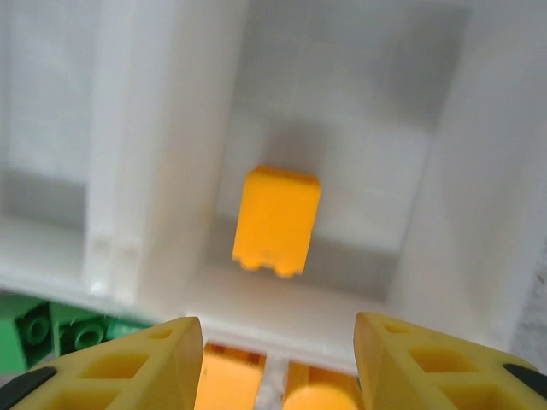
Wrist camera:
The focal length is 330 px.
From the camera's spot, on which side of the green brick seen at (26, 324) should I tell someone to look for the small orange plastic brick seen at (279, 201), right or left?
Right.
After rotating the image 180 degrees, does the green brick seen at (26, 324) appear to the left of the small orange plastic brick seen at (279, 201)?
No.
